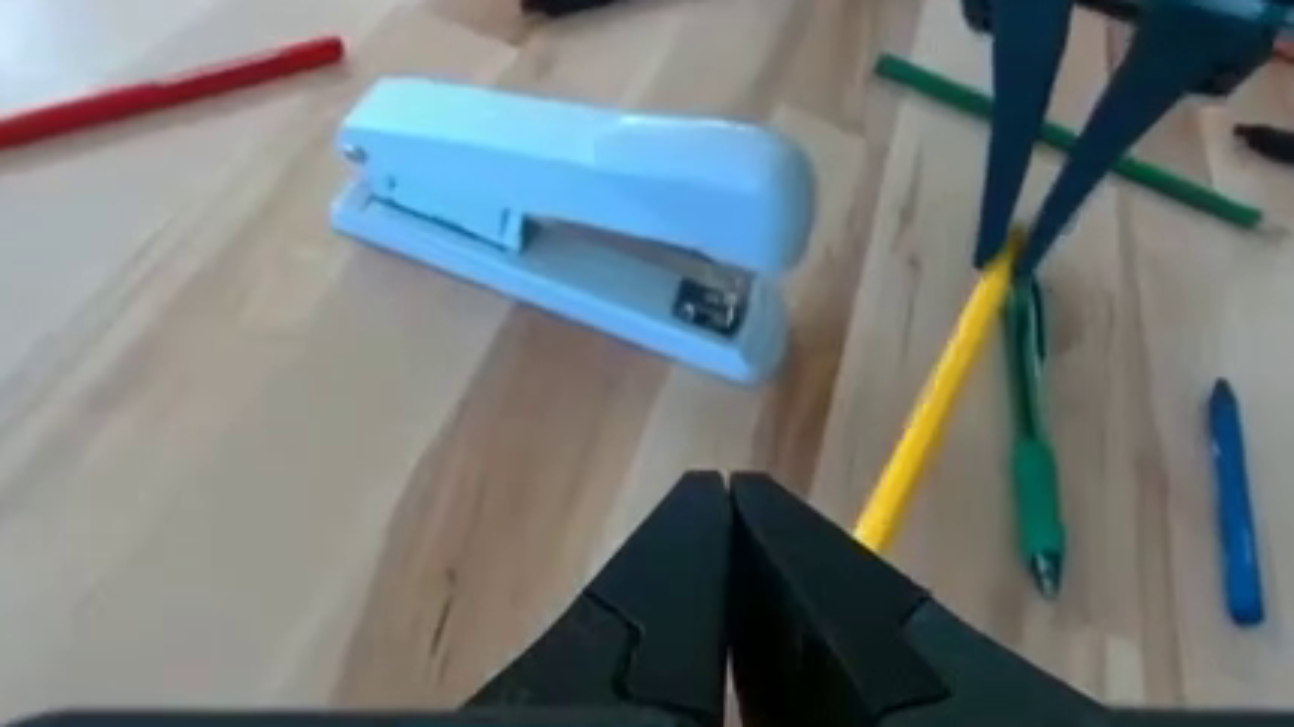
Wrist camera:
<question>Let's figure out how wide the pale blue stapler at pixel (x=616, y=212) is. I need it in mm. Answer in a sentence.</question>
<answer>From the image, the width of the pale blue stapler at pixel (x=616, y=212) is estimated at 53 mm.</answer>
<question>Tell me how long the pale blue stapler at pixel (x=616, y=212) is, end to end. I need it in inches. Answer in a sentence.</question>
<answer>The longest visible dimension of the pale blue stapler at pixel (x=616, y=212) is 4.3 in.</answer>
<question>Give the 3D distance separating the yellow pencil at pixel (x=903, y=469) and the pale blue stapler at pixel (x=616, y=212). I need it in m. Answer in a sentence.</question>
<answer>The segment joining the yellow pencil at pixel (x=903, y=469) and the pale blue stapler at pixel (x=616, y=212) has a length of 0.097 m.</answer>
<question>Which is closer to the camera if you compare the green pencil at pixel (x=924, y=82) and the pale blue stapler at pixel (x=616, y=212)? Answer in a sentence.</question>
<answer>Depth-wise, of the green pencil at pixel (x=924, y=82) and the pale blue stapler at pixel (x=616, y=212), the nearer is the pale blue stapler.</answer>
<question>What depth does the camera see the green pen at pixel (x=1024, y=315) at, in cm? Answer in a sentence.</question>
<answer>Relative to the camera, the green pen at pixel (x=1024, y=315) sits at a depth of 29.8 cm.</answer>
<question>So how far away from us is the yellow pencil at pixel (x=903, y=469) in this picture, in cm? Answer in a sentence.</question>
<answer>In camera coordinates, the yellow pencil at pixel (x=903, y=469) has a depth of 24.9 cm.</answer>
